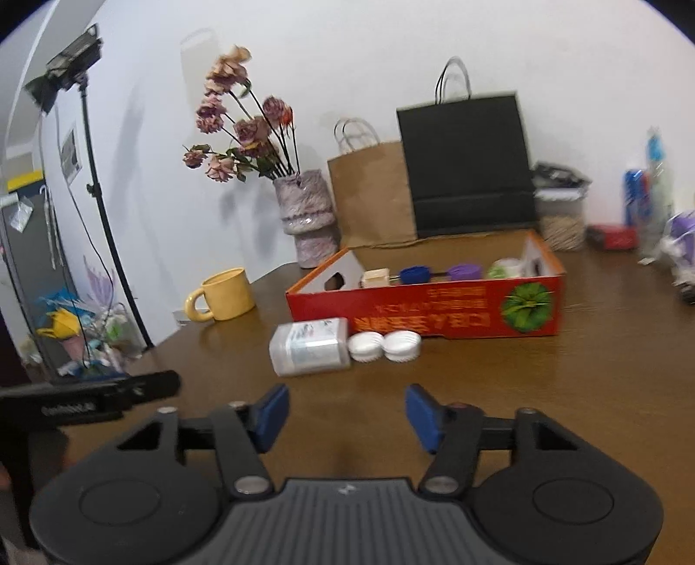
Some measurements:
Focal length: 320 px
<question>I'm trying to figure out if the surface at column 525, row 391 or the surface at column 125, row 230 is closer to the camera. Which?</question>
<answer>The surface at column 525, row 391.</answer>
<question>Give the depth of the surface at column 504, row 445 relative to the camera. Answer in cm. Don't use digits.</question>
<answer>Eight centimetres.</answer>
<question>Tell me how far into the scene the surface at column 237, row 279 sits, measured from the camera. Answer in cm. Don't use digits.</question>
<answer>Fifty-eight centimetres.</answer>
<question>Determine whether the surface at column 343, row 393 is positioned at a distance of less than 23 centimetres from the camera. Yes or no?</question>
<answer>No.</answer>
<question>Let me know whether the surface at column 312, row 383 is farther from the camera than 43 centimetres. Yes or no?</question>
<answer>No.</answer>
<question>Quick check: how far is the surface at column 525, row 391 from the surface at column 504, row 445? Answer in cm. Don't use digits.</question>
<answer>Twenty centimetres.</answer>
